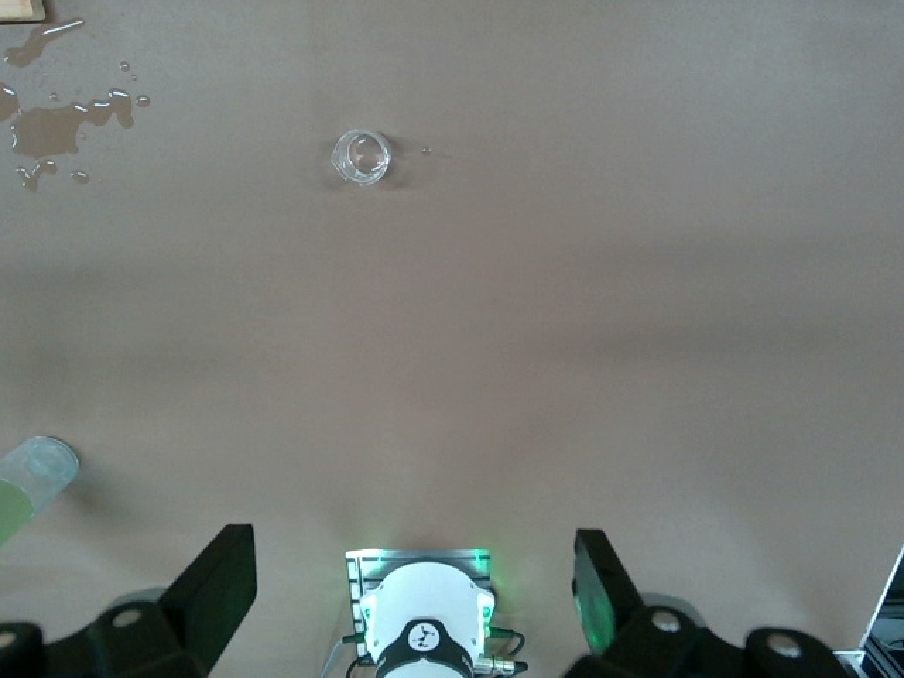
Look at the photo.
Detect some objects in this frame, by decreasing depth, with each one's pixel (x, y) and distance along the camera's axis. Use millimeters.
- small clear glass: [37, 471], 632 mm
- small clear glass: [362, 157], 547 mm

